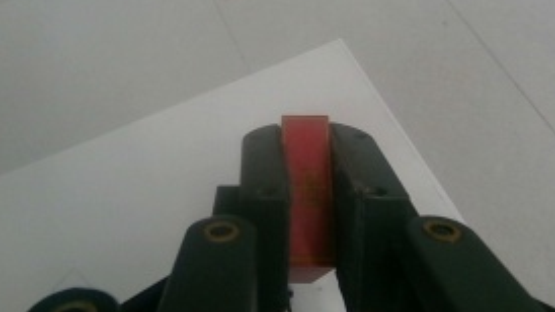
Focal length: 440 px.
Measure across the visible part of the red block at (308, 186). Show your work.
True size: about 3.9 cm
Edges: (304, 117), (314, 279)
Size in the image = sqrt((314 - 304)^2 + (279 - 117)^2) = 162 px
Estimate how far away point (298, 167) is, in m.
0.099
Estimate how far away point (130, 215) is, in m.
0.152
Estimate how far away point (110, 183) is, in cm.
15.7
